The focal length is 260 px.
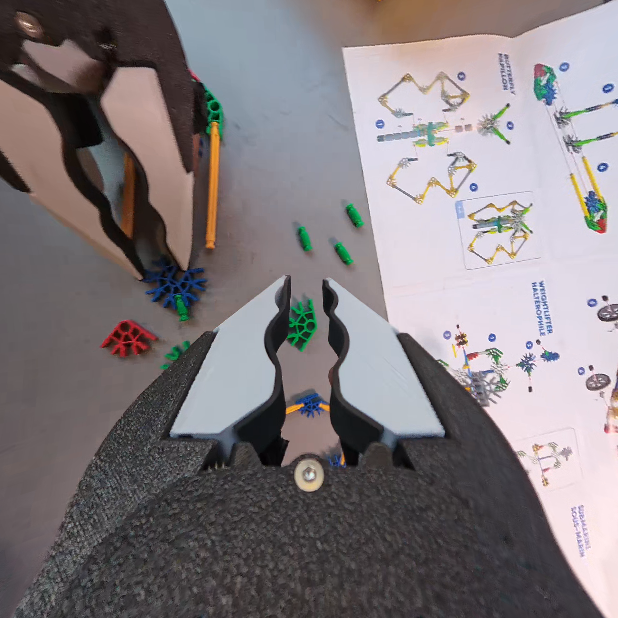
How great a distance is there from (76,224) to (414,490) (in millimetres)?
179

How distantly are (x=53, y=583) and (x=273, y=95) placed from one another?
24.8 centimetres

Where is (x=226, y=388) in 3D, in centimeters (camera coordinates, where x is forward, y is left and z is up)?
(7.5, 2.4, -2.3)

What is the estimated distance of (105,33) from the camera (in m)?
0.101

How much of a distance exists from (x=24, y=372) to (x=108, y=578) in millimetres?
198

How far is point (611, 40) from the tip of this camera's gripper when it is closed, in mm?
300

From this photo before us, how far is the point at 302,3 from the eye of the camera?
19.1cm

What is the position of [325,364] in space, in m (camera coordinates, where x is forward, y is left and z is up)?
(0.191, -0.012, -0.041)

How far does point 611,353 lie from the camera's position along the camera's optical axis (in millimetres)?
208

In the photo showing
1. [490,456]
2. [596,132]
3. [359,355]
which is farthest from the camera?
[596,132]

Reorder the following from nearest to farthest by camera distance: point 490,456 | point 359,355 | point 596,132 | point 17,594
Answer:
point 490,456, point 359,355, point 17,594, point 596,132

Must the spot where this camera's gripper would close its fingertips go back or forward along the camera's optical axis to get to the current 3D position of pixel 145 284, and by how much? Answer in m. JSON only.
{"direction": "forward", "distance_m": 0.024}

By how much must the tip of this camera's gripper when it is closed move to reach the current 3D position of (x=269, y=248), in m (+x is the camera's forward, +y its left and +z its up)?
(0.034, 0.029, 0.029)

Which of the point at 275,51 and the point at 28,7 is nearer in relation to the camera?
the point at 28,7

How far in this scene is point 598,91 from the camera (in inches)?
7.91

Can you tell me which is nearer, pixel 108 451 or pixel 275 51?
pixel 108 451

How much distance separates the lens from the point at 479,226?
20.5cm

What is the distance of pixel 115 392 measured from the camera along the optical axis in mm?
173

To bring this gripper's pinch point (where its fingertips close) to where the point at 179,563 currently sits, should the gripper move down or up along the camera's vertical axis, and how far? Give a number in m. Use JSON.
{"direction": "down", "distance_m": 0.055}

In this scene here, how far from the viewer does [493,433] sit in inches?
2.49

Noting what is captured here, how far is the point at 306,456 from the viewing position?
7.06 inches

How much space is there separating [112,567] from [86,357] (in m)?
0.175

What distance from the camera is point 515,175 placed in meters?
0.208

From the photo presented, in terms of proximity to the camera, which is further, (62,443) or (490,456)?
(62,443)

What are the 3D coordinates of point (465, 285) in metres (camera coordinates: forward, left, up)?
(0.204, -0.123, 0.018)

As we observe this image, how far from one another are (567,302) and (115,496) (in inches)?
11.79

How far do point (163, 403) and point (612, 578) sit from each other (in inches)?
14.65
